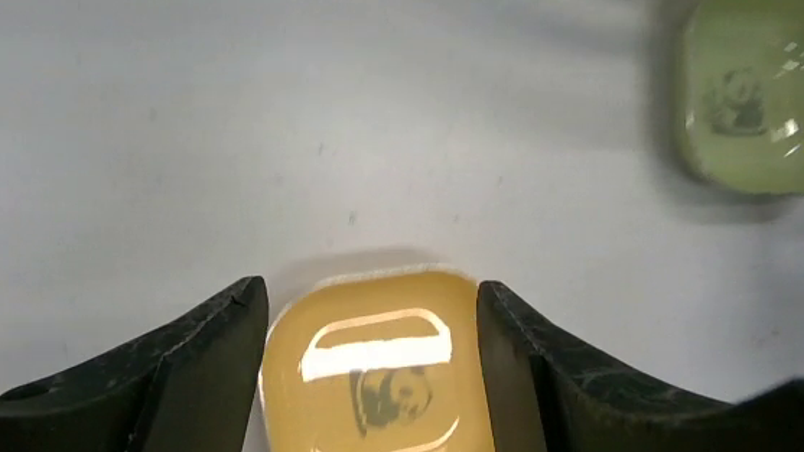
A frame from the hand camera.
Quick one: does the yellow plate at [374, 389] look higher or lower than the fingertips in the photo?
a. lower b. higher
a

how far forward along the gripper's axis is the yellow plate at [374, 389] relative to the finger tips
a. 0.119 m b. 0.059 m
b

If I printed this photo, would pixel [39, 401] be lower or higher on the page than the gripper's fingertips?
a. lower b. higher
a

